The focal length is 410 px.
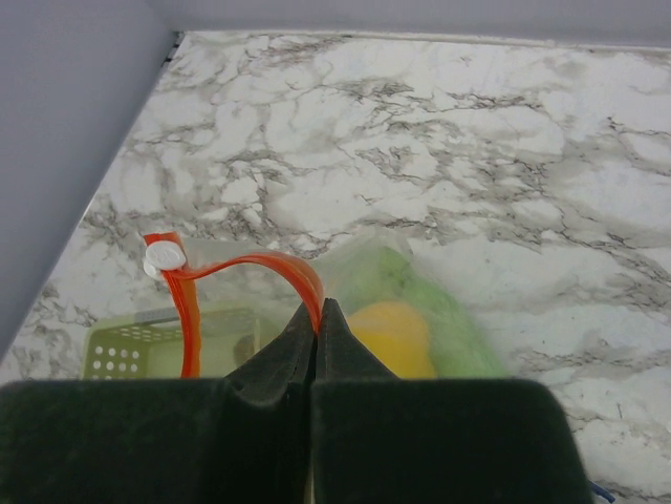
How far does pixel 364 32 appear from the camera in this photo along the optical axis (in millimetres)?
548

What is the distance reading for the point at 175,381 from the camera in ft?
0.113

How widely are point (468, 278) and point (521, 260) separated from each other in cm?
5.1

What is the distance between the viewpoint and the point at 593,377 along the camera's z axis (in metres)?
0.329

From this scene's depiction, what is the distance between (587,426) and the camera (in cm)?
32.0

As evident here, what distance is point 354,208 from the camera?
46.1 cm

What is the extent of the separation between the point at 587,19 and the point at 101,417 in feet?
1.755

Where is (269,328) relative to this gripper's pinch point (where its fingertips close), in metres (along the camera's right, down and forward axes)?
(-0.061, 0.053, 0.258)

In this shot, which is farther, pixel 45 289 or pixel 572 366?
pixel 45 289

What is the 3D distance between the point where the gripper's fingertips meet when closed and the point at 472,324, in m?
0.264

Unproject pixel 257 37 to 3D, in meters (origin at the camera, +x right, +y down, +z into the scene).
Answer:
(-0.123, -0.331, 0.623)

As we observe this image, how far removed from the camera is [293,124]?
53.7cm

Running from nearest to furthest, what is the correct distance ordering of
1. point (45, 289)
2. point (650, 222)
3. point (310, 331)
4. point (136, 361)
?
point (310, 331), point (650, 222), point (136, 361), point (45, 289)

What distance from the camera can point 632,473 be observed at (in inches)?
11.87

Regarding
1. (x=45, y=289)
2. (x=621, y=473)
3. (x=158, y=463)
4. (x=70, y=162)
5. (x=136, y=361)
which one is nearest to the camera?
(x=158, y=463)

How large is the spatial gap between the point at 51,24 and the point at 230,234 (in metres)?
0.413

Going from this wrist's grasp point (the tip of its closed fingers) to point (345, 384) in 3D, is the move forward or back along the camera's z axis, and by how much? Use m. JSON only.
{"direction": "back", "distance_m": 0.115}

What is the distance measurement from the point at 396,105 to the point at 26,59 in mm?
517

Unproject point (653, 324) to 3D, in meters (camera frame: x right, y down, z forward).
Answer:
(0.253, 0.057, 0.327)

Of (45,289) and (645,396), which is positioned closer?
(645,396)

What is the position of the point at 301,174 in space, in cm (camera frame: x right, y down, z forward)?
(-4.5, -9.7, 50.4)

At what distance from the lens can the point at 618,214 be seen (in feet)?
1.190

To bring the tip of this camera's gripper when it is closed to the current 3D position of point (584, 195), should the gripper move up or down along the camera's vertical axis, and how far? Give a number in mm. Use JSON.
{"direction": "up", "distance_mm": 74}

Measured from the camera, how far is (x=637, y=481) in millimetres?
299

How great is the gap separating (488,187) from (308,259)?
0.203 meters

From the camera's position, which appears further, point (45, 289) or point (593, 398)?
point (45, 289)

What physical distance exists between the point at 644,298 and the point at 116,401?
0.406 metres
